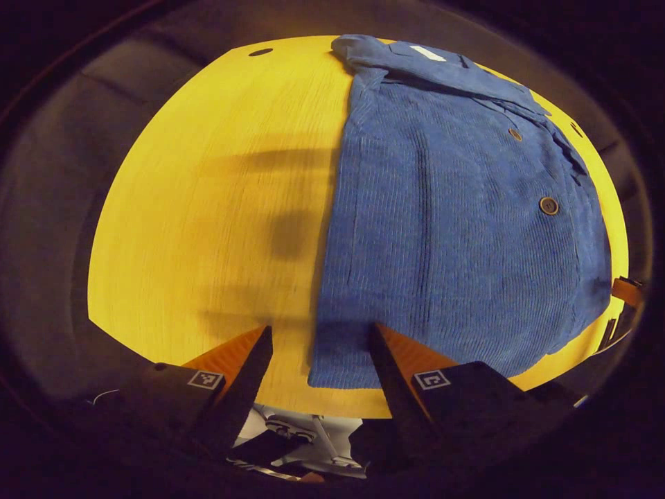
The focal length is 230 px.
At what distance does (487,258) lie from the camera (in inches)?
6.12

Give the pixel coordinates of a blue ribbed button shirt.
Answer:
[450,215]

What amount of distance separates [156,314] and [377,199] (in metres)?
0.261

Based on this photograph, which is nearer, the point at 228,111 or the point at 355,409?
the point at 355,409

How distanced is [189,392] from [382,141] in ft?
0.793

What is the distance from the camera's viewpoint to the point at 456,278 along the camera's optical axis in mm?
155

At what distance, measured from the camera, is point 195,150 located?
0.698 feet

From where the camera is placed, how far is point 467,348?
0.140 metres

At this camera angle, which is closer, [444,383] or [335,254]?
[444,383]

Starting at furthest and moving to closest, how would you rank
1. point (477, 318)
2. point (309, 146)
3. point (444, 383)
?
1. point (309, 146)
2. point (477, 318)
3. point (444, 383)

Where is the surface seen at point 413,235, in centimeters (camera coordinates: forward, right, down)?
(16.5, 6.3, -1.2)

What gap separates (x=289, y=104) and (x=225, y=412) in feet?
1.035

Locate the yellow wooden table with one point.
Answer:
[208,207]

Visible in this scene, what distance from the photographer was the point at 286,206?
0.607 ft

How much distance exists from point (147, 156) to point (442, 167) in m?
0.398

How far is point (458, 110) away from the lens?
186 mm

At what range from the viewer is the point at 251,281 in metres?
0.175

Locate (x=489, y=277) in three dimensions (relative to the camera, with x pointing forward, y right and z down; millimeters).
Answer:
(152, 133, 25)

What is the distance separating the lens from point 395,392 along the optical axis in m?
0.086
